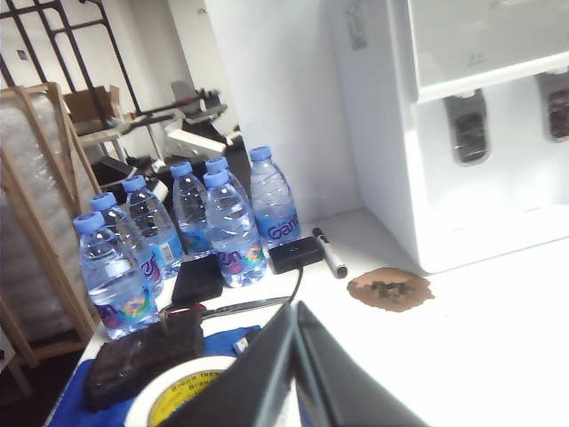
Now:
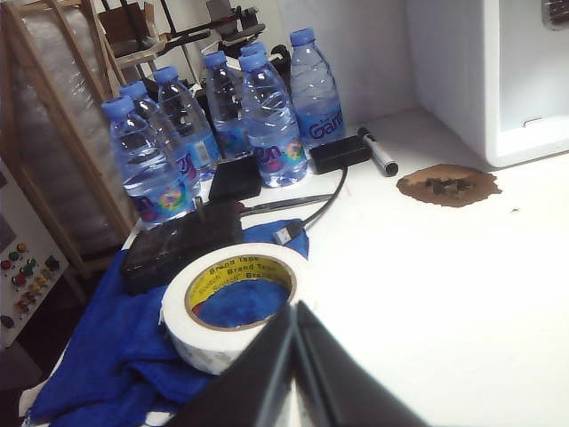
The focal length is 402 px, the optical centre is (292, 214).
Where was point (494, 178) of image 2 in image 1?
[428, 283]
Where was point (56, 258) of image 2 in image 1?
[1, 347]
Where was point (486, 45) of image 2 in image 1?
[410, 178]
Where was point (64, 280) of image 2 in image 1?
[9, 372]
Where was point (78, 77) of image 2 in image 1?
[41, 160]
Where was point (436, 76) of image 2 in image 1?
[376, 188]
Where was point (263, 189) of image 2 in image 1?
[225, 289]
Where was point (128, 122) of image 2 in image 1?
[97, 235]
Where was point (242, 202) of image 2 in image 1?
[204, 304]
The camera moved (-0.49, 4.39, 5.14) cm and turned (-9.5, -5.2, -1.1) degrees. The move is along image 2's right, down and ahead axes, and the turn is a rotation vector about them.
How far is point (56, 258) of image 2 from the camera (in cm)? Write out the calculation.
In image 1: (1, 347)
Lens distortion: small
Corrected for the turn = (1, 347) rotated by (9.5, 5.2, 1.1) degrees = (61, 266)
Shift in y = 266 − 258 = 8 px, too small to triangulate
Depth by eye ≈ 198.4 cm
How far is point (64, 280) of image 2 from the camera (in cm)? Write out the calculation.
In image 1: (9, 372)
Lens distortion: small
Corrected for the turn = (9, 372) rotated by (9.5, 5.2, 1.1) degrees = (70, 288)
Shift in y = 288 − 280 = 8 px, too small to triangulate
Depth by eye ≈ 207.2 cm
